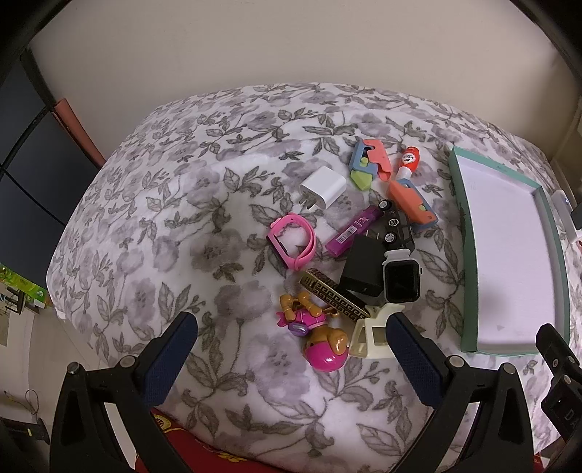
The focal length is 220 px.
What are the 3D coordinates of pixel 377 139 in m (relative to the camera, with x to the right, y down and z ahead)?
(0.130, -0.164, 0.286)

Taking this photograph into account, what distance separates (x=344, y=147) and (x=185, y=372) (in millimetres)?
376

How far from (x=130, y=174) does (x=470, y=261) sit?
0.636m

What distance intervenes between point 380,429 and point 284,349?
0.431 feet

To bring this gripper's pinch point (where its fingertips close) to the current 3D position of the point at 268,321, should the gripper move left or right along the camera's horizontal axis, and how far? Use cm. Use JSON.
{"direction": "left", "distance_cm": 2.2}

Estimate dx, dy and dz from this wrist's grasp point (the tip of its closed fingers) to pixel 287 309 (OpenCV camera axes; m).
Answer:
(-0.002, 0.020, 0.071)

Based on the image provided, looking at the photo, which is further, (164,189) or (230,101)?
(230,101)

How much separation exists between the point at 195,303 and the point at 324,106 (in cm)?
41.6

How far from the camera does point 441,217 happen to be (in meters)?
0.239

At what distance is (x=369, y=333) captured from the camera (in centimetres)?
16.1

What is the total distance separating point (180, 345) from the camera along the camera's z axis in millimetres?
85

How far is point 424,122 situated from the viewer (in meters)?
0.322

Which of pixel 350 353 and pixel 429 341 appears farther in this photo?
pixel 350 353

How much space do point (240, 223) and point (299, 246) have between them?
0.083 m

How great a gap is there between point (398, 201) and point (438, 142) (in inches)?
7.41

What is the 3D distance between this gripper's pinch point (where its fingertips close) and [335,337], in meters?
0.066

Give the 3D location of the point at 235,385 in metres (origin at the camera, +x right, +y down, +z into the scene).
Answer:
(-0.055, 0.138, 0.193)

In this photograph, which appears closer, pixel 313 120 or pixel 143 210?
pixel 143 210

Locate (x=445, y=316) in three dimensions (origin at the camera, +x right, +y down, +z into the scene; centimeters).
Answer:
(16.5, 7.1, 18.9)

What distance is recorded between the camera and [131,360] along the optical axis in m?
0.062

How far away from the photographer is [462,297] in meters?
0.193

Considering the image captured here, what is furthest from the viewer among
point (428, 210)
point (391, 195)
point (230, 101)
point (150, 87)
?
point (150, 87)

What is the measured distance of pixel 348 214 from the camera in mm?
261

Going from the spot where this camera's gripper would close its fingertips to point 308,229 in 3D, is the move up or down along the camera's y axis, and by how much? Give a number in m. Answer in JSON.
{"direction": "up", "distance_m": 0.057}

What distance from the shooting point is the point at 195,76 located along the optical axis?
19.34 inches

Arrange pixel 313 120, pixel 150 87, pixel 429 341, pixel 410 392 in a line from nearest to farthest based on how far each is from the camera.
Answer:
pixel 429 341, pixel 410 392, pixel 313 120, pixel 150 87

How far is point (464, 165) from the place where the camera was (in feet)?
0.864
